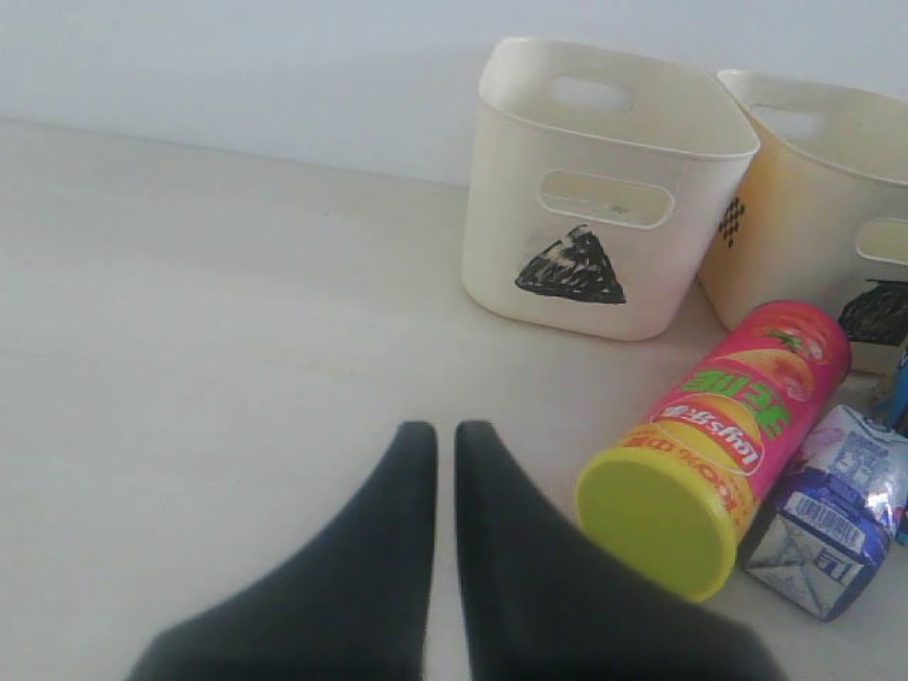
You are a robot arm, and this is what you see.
What translation vector, in millimetres, points from the camera to the yellow-green lid? Axes: x forward, y left, z up.
=> (297, -83, -85)
